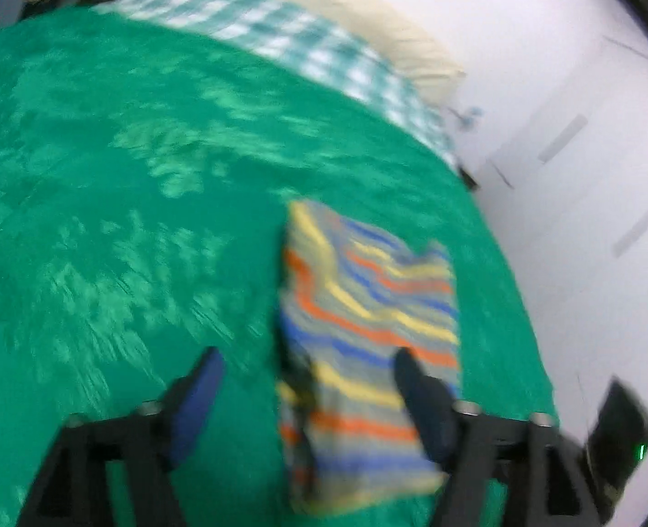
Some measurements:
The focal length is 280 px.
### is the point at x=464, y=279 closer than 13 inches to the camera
no

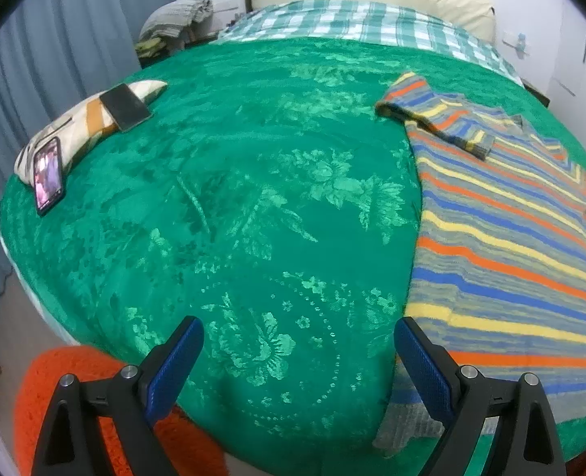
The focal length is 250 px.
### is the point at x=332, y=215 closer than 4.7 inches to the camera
no

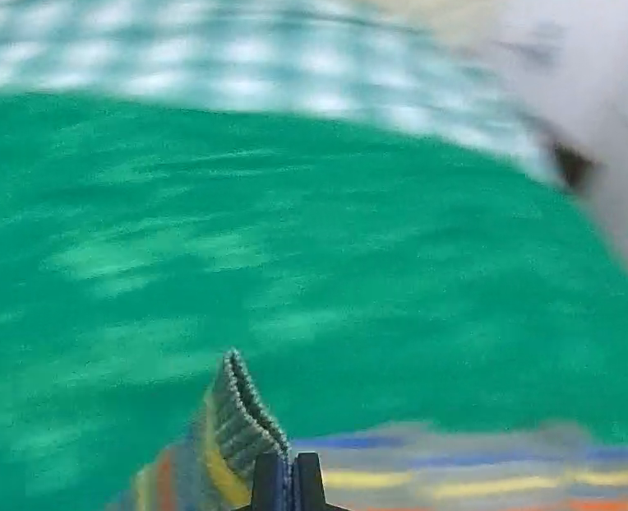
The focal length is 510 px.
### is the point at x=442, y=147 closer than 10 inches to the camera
no

